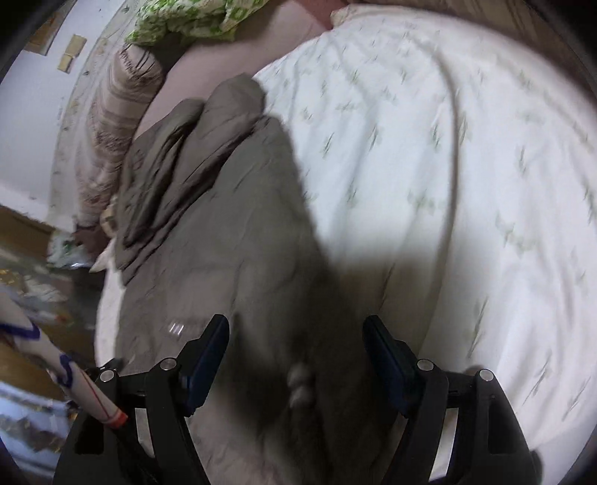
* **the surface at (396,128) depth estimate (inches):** 5.8
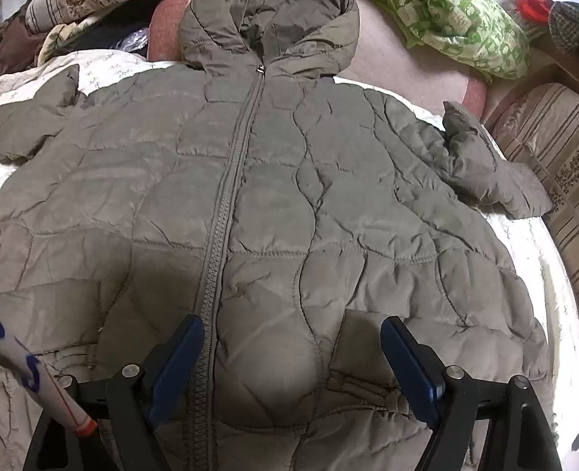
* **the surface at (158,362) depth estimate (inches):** 2.8
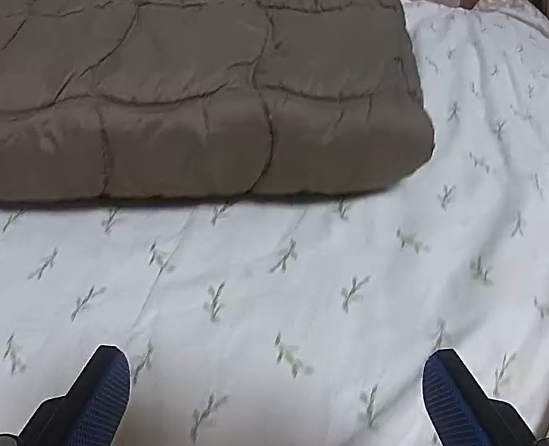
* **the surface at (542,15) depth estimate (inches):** 21.9
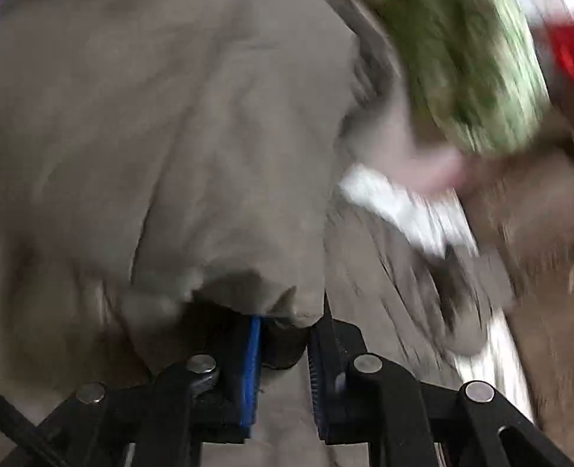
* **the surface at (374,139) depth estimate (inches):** 17.4
